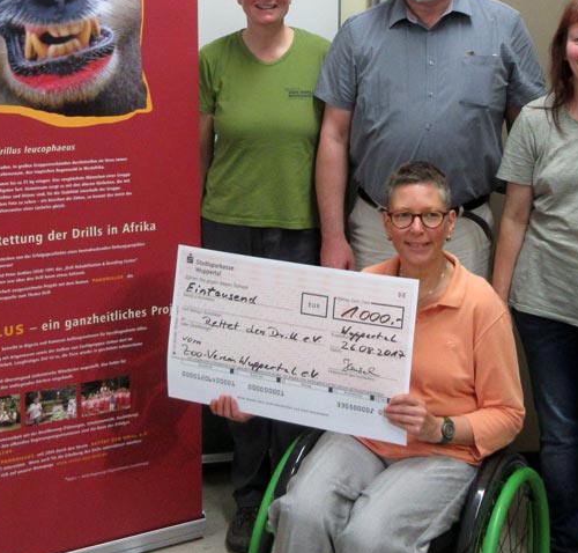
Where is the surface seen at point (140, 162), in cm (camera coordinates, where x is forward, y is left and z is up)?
(242, 38, 29)

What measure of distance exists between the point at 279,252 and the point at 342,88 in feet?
1.58

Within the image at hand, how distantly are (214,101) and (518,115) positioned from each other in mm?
817

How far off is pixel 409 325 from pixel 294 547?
0.47m

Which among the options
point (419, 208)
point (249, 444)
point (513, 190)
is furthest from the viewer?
point (249, 444)

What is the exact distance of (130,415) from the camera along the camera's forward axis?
8.38 ft

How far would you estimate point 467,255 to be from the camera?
247cm

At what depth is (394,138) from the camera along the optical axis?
94.6 inches

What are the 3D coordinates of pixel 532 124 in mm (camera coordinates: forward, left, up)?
(2218, -569, 355)

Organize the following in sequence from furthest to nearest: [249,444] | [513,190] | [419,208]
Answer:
[249,444] → [513,190] → [419,208]

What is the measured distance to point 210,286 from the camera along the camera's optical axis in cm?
203

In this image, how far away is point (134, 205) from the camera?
2434 millimetres

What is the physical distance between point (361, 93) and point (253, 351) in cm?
82

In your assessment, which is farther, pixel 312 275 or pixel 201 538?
pixel 201 538

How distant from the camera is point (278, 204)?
102 inches

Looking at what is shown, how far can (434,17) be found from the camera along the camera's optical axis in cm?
242

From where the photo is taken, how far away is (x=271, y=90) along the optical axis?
2531mm

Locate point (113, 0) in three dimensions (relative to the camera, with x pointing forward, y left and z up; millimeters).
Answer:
(2304, 429, 675)

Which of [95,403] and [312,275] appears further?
[95,403]

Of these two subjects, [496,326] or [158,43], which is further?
[158,43]

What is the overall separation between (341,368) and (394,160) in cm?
71

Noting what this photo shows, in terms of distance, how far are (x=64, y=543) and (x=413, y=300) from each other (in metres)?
1.28

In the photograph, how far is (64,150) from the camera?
232cm
